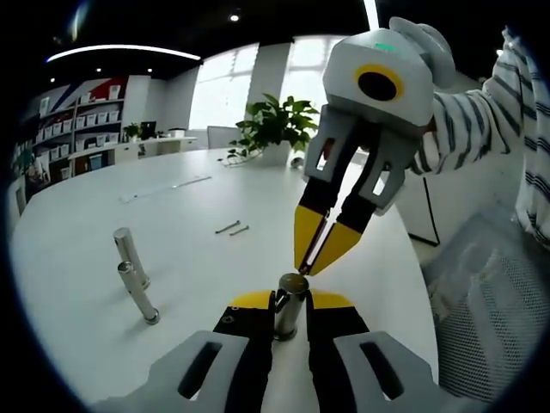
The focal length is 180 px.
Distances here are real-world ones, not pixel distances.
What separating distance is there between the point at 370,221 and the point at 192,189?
0.440 m

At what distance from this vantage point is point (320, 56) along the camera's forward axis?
1942mm

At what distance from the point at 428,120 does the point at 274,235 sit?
0.818ft

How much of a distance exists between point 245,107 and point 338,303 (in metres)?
3.299

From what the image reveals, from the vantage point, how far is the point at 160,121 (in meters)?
3.943

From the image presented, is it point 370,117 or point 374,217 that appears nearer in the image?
point 370,117

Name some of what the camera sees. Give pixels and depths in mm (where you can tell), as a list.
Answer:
- potted plant (271, 129): 783 mm
- white table (76, 310)
- upright metal pin (289, 316): 112 mm

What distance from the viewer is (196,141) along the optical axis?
9.272 feet

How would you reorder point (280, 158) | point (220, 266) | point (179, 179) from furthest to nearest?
point (280, 158) > point (179, 179) > point (220, 266)

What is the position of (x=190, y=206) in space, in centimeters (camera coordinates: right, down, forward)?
(-19.1, -0.6, 32.0)

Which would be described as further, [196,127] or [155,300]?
[196,127]

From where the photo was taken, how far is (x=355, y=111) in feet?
0.360

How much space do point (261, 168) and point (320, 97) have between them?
2083 mm

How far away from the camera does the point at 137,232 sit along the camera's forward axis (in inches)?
8.18

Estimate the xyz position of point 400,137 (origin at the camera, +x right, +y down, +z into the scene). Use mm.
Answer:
(82, -52, 105)

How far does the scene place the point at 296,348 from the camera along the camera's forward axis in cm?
11.8

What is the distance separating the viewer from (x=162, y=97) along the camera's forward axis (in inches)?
145.31

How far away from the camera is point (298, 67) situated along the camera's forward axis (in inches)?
84.40
